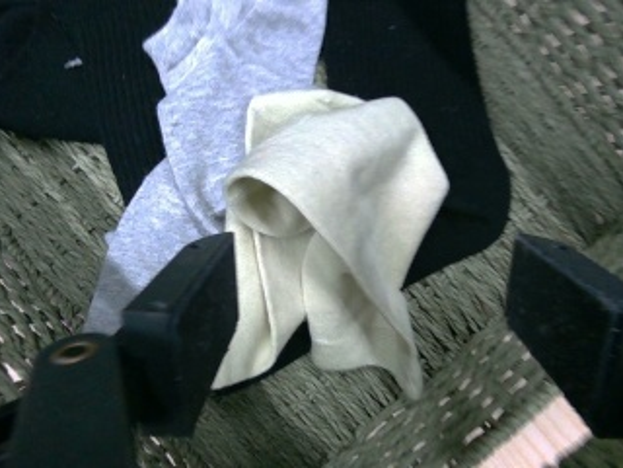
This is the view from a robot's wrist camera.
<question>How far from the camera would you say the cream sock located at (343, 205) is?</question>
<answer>around 148 millimetres</answer>
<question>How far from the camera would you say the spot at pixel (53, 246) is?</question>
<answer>around 206 millimetres</answer>
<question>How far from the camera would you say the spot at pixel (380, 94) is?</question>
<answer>around 197 millimetres</answer>
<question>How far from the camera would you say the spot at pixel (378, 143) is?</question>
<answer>around 161 millimetres</answer>
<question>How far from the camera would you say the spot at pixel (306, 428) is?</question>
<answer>around 205 millimetres</answer>
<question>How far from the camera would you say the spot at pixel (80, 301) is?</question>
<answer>around 206 millimetres</answer>
